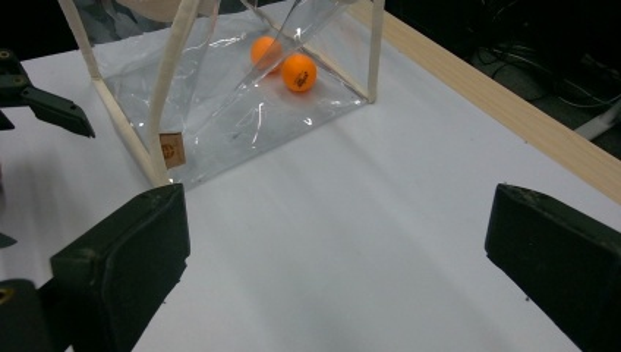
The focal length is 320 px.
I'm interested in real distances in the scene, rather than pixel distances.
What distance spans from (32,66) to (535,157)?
57.0cm

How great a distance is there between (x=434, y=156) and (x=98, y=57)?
1.360 ft

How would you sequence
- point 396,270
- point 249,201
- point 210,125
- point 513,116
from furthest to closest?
point 513,116
point 210,125
point 249,201
point 396,270

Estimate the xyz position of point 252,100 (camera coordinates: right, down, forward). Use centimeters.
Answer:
(-6.4, -8.6, 36.0)

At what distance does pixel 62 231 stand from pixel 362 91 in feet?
1.04

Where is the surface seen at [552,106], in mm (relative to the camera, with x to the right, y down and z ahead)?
(1059, -305, 1370)

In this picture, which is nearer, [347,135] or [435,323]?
[435,323]

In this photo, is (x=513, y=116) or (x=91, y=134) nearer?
(x=91, y=134)

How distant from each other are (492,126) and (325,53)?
8.72 inches

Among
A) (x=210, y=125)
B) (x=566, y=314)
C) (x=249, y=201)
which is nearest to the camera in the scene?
(x=566, y=314)

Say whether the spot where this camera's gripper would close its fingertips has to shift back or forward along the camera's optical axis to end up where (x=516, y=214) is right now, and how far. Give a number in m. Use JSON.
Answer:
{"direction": "back", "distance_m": 0.031}

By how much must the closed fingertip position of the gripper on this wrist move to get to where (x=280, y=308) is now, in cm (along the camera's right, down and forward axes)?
(-2.9, 8.5, 11.2)

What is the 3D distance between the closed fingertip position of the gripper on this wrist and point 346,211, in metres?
0.17

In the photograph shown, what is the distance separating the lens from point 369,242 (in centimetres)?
25.9

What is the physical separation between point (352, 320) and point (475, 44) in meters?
1.72

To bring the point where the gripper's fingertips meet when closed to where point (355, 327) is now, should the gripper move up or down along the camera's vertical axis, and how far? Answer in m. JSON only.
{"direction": "down", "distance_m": 0.096}

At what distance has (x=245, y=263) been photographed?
0.800ft

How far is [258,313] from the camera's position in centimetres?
22.2

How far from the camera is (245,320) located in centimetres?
21.9

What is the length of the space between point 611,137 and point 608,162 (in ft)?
4.14

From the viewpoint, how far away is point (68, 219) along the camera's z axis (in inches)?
10.15

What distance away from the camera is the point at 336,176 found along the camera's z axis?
29.9 centimetres

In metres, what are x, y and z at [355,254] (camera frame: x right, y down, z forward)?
(0.036, 0.062, 0.253)

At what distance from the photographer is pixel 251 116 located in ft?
1.13

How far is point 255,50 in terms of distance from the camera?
40.7 cm

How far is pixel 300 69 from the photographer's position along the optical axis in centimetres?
35.2

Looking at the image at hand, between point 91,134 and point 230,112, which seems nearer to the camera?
point 91,134
